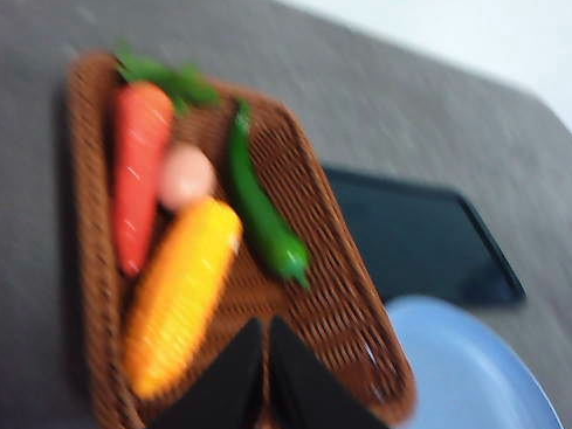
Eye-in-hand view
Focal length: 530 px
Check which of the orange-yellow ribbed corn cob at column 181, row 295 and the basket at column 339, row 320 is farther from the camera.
The basket is the more distant one.
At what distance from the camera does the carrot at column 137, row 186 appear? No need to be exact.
The depth is 35 cm.
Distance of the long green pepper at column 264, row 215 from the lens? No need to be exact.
Close to 40 cm.
